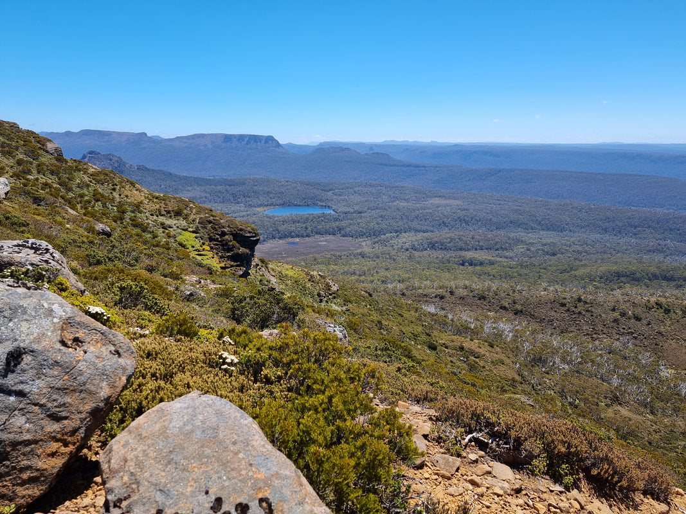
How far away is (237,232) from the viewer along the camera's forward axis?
30.4 metres

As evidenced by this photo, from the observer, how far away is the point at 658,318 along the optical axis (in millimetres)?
59562

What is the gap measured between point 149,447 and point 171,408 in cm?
49

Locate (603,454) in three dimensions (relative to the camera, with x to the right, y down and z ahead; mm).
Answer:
(5136, 3899, 6426)

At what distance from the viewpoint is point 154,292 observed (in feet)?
37.5

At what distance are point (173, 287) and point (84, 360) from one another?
38.2 feet

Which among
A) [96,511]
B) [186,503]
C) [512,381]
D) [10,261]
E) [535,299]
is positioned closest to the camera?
[186,503]

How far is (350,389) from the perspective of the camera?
5.75m

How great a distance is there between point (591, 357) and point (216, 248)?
58.4 metres

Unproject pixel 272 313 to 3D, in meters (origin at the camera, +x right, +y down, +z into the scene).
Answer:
(-3.19, 2.57, 14.70)

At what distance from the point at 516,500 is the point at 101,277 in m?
12.8

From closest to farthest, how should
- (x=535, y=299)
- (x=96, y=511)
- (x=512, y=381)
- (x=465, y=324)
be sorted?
1. (x=96, y=511)
2. (x=512, y=381)
3. (x=465, y=324)
4. (x=535, y=299)

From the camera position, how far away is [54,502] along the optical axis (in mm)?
3592

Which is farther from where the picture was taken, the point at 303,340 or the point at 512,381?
the point at 512,381

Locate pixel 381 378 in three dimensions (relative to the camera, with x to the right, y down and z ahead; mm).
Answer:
(885, 2781, 7477)

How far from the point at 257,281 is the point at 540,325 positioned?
62.6 m

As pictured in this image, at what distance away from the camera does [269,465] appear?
3223mm

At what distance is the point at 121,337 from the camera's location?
4.57 metres

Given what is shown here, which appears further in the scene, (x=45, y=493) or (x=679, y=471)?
(x=679, y=471)

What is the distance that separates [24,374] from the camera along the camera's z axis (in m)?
3.52

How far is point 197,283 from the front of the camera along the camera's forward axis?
17.9 metres

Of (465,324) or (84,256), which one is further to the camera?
(465,324)

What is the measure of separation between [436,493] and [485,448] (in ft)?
7.16
